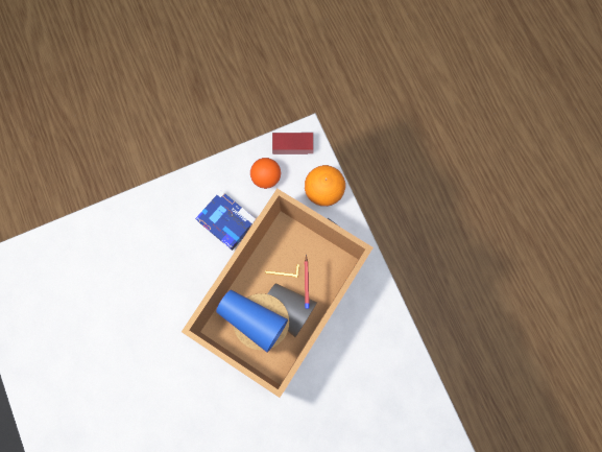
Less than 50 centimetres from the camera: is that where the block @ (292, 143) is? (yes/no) no
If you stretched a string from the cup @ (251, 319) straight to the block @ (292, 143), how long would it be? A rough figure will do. Straight-line distance, the cup @ (251, 319) to the block @ (292, 143): 37 centimetres.
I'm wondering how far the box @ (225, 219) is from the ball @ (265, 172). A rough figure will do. Measured point to point, the ball @ (265, 172) and the box @ (225, 219) are 12 centimetres apart.
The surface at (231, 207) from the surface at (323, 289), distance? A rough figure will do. In the real scene, the surface at (231, 207) and the surface at (323, 289) are separated by 24 centimetres, point to point.
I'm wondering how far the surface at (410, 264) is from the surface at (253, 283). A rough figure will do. Straight-line distance, the surface at (253, 283) to the surface at (410, 264): 81 centimetres.
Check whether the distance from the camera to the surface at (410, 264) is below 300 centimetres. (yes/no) yes
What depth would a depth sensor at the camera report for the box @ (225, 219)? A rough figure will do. The distance between the camera and the box @ (225, 219) comes out to 108 centimetres.
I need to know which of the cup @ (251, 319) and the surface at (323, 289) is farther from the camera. Given the cup @ (251, 319) and the surface at (323, 289), the farther one from the lens is the surface at (323, 289).
